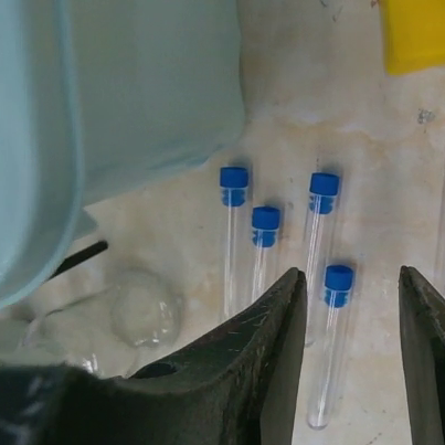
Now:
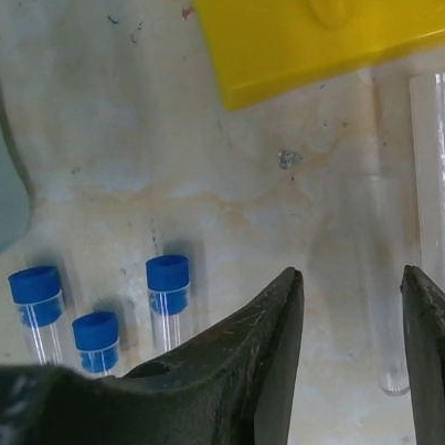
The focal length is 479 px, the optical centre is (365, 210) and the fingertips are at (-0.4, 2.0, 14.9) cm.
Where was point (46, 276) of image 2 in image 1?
[242, 172]
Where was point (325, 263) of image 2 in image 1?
[436, 199]
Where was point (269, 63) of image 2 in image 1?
[428, 44]
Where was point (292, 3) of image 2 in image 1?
out of view
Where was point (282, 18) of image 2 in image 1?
[442, 14]
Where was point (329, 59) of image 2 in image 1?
out of view
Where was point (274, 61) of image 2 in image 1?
[432, 43]
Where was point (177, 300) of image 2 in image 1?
[325, 206]
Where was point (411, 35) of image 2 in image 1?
out of view
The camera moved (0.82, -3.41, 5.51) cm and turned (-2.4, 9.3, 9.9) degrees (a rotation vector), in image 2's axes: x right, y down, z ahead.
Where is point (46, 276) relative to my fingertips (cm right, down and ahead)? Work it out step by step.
In image 1: (242, 172)
Lens distortion: small
Without the rotation = (242, 172) rotated by (2.4, -9.3, -9.9) degrees = (148, 179)
Parallax in x = 148 - 46 = 102 px
Pixels from centre = 148 - 365 = -217 px
Depth = (focal length * move right - pixels from centre * move ahead) / parallax = (479 * 0.82 - (-217) * 5.51) / 102 = (392.78 - (-1195.67)) / 102 = 1588.45 / 102 = 15.6 cm
Right of the camera = (x - centre x) * depth / focal length = (46 - 365) * 15.6 / 479 = -10.4 cm
Down from the camera = (y - centre y) * depth / focal length = (276 - 210) * 15.6 / 479 = 2.1 cm
From the fingertips = (right, down, depth) - fingertips = (-10.4, 2.1, 15.6) - (-0.4, 2.0, 14.9) = (-10.0, 0.1, 0.7) cm
Is that point where the fingertips would close? no
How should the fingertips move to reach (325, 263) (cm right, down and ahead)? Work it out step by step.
In image 1: (436, 199)
Lens distortion: small
Without the rotation = (436, 199) rotated by (2.4, -9.3, -9.9) degrees = (354, 174)
Parallax in y = 174 - 263 = -89 px
Pixels from centre = 174 - 210 = -36 px
Depth = (focal length * move down - pixels from centre * move ahead) / parallax = (479 * (-3.41) - (-36) * 5.51) / (-89) = (-1633.39 - (-198.36)) / (-89) = -1435.03 / (-89) = 16.1 cm
Right of the camera = (x - centre x) * depth / focal length = (325 - 365) * 16.1 / 479 = -1.3 cm
Down from the camera = (y - centre y) * depth / focal length = (263 - 210) * 16.1 / 479 = 1.8 cm
From the fingertips = (right, down, depth) - fingertips = (-1.3, 1.8, 16.1) - (-0.4, 2.0, 14.9) = (-0.9, -0.2, 1.2) cm
Is that point where the fingertips would close? maybe
